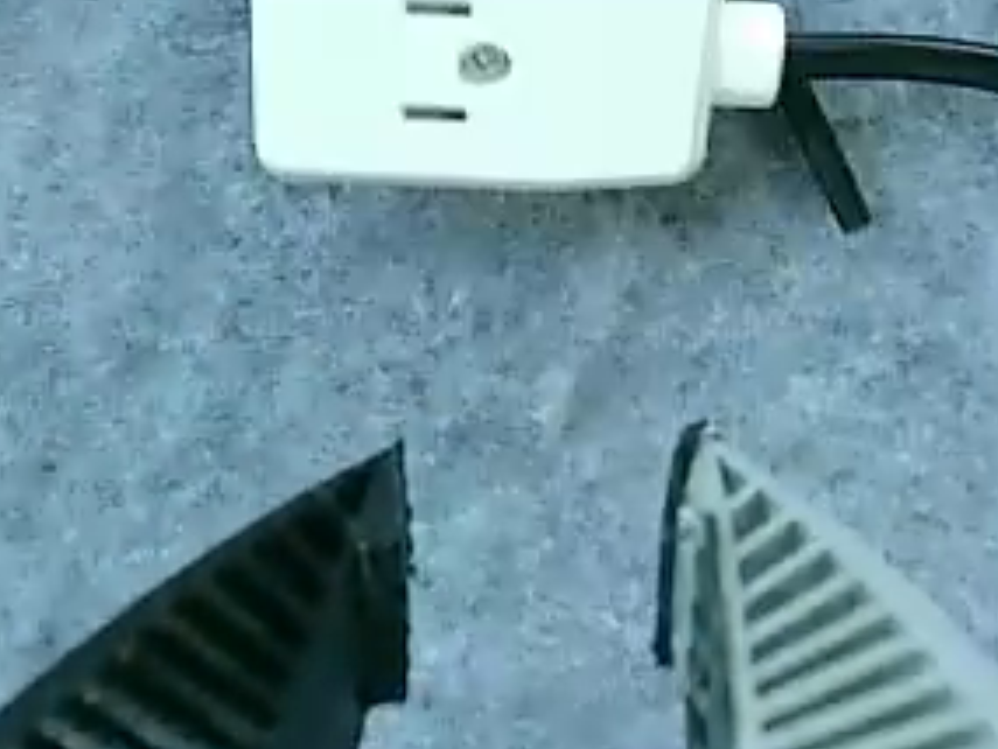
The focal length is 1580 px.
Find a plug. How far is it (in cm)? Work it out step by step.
Position in the image: (446, 36)
Endpoints: (254, 30), (783, 46)
Size in the image = √((783 - 254)² + (46 - 30)²) = 529 px
Actual size ≈ 5.4 cm
Depth = focal length × actual size / size in the image = 1580 × 5.4 / 529 = 16.1 cm
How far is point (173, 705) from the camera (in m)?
0.10
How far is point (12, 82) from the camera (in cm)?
19.9
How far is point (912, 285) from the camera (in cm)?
18.6
